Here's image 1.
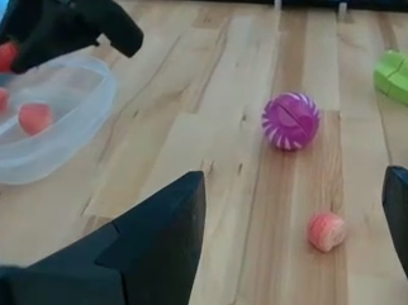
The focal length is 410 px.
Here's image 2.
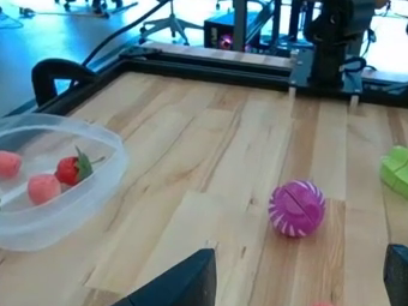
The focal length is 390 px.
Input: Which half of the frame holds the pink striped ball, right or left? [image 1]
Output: right
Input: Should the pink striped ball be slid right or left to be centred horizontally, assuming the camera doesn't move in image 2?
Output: left
